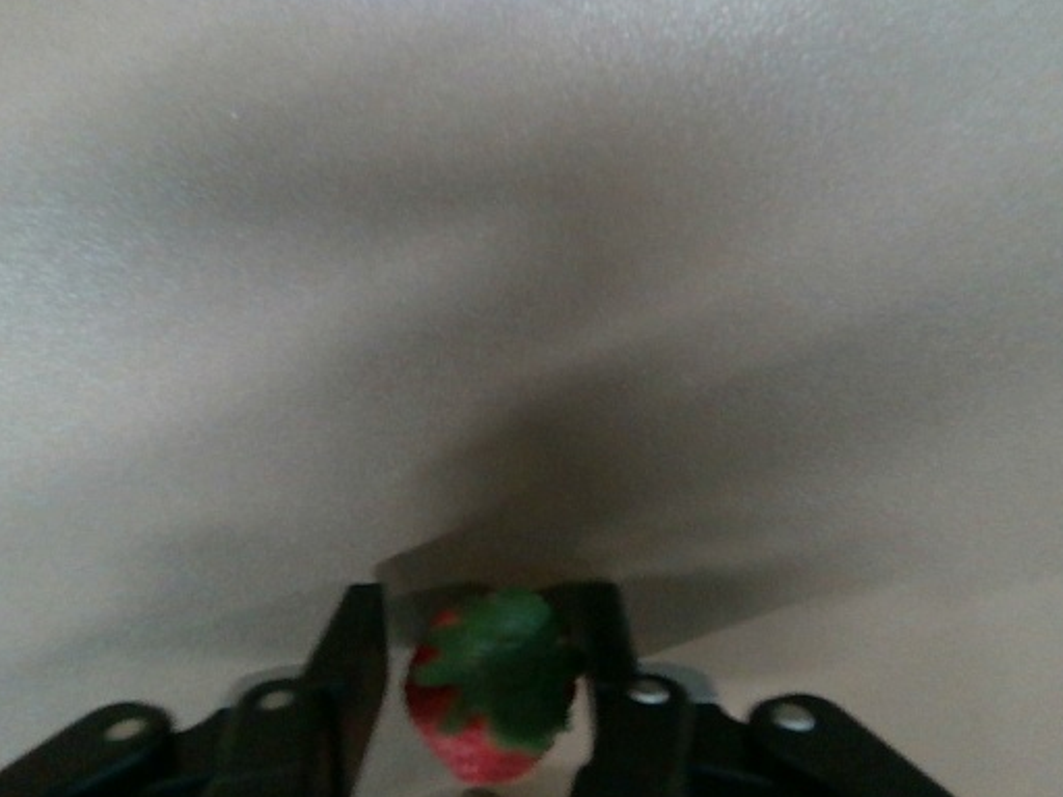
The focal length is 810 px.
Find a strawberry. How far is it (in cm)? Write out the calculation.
Position in the image: (491, 683)
Endpoints: (453, 609), (534, 763)
Apparent span = sqrt((534 - 453)^2 + (763 - 609)^2) = 174 px
Actual span: about 2.9 cm
Depth = focal length * actual span / apparent span = 810 * 2.9 / 174 = 13.5 cm
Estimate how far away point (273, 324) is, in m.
0.142
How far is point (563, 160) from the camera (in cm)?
13.0
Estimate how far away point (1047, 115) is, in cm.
12.4
